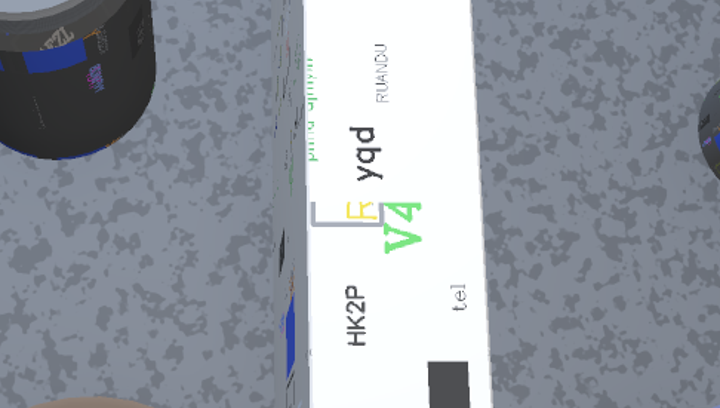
Weighing the spot at pixel (719,334) against the jar at (37,3) for camera distance, the nearer is the jar at (37,3).
In the real scene, the spot at pixel (495,324) and the jar at (37,3) are separated by 24.3cm, point to point.
Relative to the camera, the spot at pixel (295,193) sits at a depth of 42.6cm.
Measured from the camera, the spot at pixel (495,324) is 56.4cm away.
